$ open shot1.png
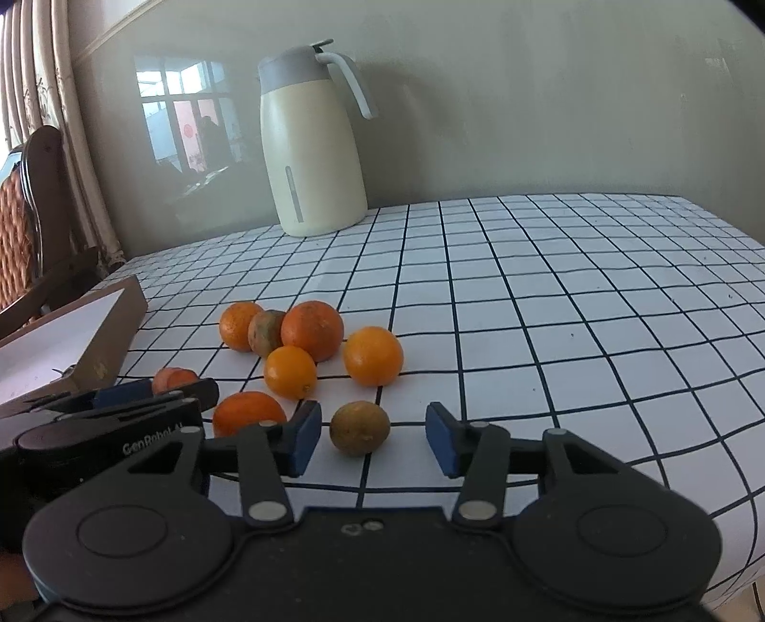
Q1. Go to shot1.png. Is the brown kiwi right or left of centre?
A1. Left.

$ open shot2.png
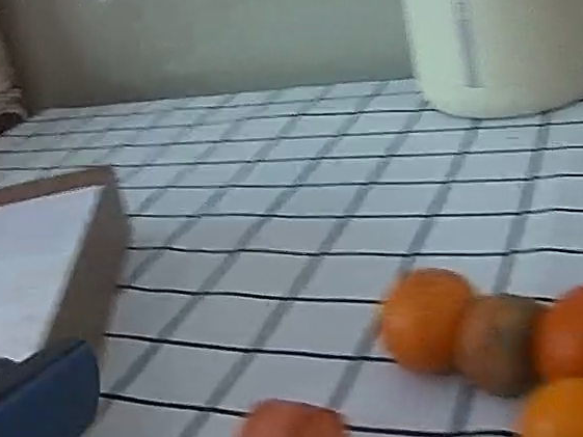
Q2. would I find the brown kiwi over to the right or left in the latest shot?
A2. Right.

